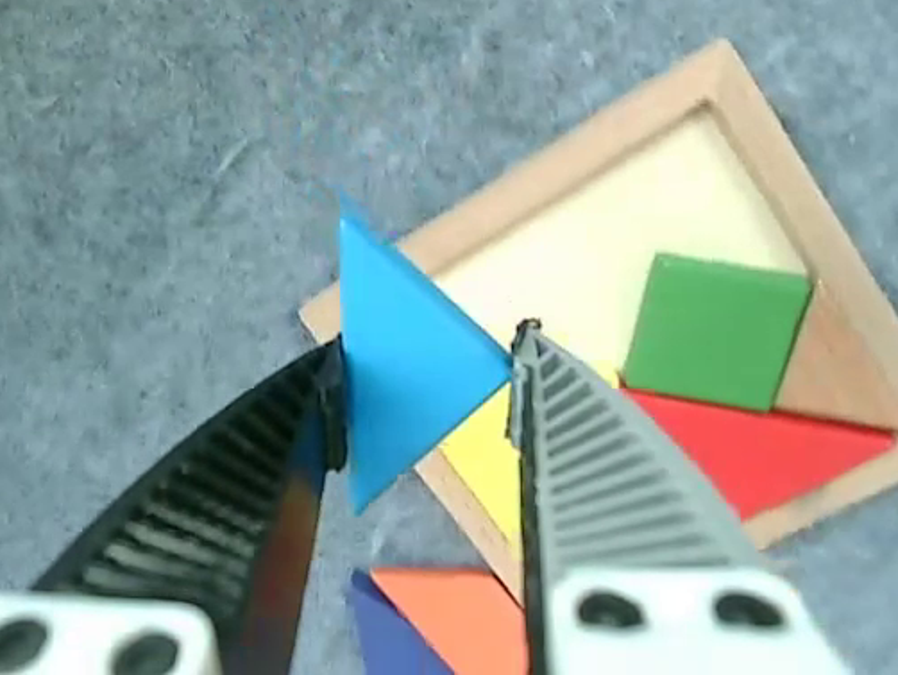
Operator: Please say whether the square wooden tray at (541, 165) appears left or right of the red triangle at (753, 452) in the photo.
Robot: left
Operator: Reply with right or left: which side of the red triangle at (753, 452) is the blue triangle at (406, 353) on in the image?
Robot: left
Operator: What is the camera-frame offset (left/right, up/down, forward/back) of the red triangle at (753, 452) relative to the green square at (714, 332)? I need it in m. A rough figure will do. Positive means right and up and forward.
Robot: +0.01, -0.03, +0.01
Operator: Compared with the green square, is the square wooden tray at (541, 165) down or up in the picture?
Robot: up
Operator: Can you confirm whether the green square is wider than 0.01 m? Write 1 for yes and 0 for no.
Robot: 1
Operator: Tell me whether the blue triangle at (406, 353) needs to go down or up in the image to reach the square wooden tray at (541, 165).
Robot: up
